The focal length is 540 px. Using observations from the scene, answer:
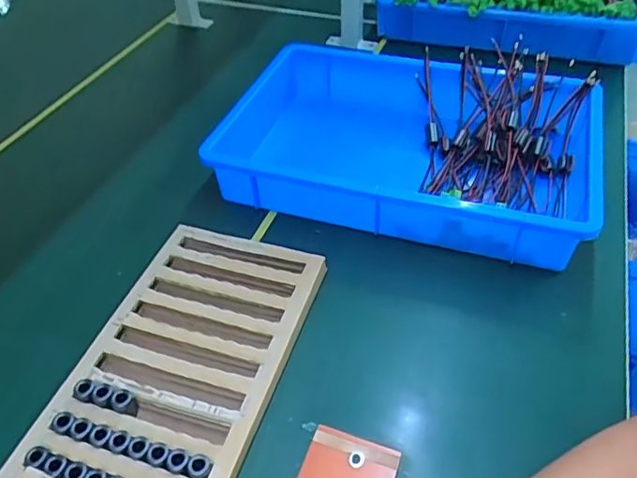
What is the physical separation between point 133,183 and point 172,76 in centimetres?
21.0

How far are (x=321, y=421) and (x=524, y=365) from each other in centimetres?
19.2

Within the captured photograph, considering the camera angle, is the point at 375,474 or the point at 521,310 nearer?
the point at 375,474

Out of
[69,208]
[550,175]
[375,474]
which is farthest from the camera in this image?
[69,208]

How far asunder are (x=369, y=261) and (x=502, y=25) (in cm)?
46.5

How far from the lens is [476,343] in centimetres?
51.5

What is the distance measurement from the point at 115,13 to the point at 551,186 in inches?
32.72

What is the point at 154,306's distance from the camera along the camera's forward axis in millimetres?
532

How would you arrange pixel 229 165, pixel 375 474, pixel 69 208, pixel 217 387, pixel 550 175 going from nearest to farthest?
pixel 375 474 < pixel 217 387 < pixel 229 165 < pixel 550 175 < pixel 69 208

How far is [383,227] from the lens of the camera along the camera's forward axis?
59.7 centimetres

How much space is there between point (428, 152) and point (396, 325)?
28.7 centimetres

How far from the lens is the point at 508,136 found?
67.7cm

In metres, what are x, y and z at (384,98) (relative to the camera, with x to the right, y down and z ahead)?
(0.090, -0.191, 0.742)

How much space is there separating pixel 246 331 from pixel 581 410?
11.80 inches

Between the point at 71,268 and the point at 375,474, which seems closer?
the point at 375,474

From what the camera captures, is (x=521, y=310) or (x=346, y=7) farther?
(x=346, y=7)

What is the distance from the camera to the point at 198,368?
0.486m

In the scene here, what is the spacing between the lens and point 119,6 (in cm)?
100.2

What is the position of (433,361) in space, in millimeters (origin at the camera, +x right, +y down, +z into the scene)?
(106, 113, 501)

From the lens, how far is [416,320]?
1.759 feet

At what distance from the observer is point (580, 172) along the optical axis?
0.657 m

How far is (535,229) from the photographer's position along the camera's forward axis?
0.529 metres

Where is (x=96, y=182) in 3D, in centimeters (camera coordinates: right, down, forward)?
(-31.6, -8.0, 77.2)
